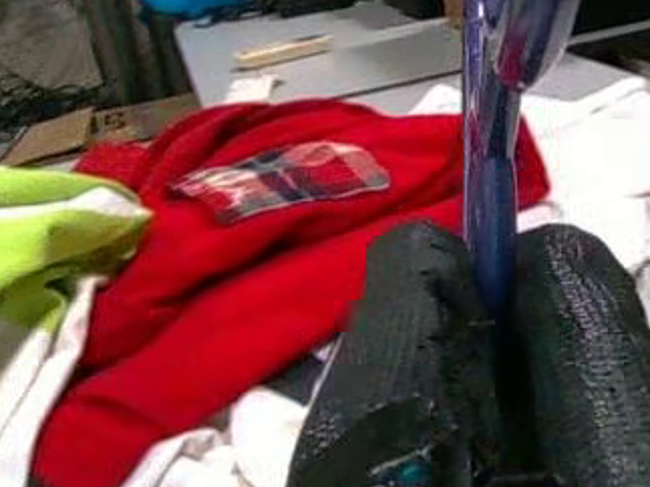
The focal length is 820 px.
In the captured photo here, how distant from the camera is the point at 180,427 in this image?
0.295 m

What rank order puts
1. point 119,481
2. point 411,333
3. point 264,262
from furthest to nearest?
point 264,262 > point 119,481 > point 411,333

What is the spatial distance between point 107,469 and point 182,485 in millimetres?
26

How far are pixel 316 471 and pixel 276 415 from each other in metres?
0.237

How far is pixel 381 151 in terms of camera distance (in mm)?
433

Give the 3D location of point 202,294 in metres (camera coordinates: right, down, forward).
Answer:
(-0.050, 0.021, 0.350)

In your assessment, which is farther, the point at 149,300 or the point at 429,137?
the point at 429,137

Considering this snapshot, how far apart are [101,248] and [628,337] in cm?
30.3

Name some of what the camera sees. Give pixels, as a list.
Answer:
- hanger [492, 65]

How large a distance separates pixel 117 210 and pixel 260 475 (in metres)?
0.141

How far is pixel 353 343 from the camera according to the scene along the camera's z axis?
0.247ft

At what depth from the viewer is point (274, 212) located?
0.372 m

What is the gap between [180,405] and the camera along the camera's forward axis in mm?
298

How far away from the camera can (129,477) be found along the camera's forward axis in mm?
286

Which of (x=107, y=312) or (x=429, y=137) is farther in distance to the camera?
(x=429, y=137)

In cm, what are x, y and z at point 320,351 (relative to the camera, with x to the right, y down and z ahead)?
(-0.1, 4.3, 33.6)

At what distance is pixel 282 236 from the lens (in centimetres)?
37.0

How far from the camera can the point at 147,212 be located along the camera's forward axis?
0.367 meters
